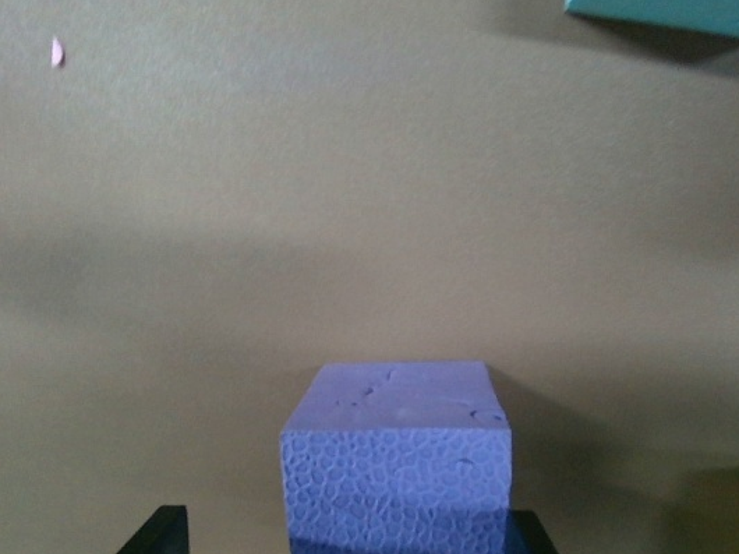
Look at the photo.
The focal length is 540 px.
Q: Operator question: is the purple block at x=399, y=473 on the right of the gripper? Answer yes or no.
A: yes
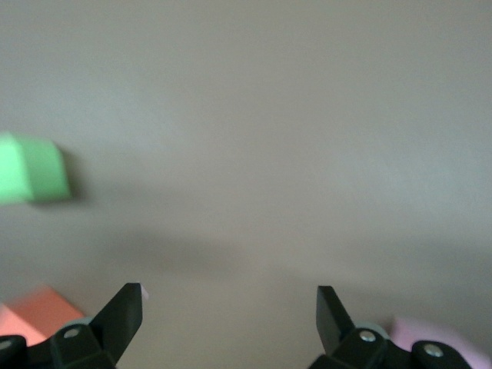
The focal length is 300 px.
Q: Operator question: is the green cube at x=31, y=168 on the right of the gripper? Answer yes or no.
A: no
